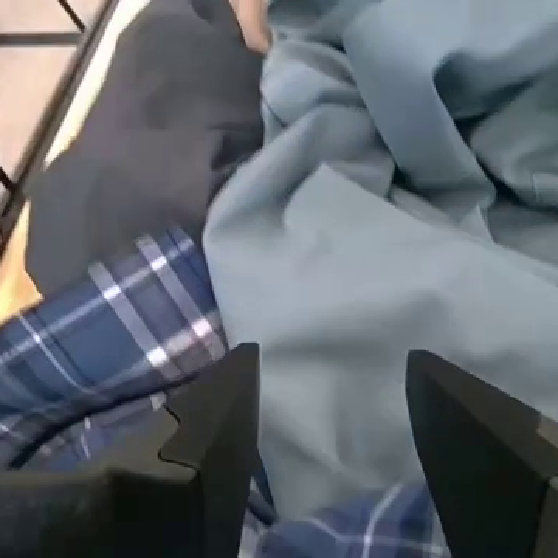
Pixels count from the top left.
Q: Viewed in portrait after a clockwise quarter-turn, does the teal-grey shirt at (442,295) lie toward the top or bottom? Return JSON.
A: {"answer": "bottom"}
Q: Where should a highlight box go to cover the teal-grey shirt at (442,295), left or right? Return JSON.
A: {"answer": "right"}
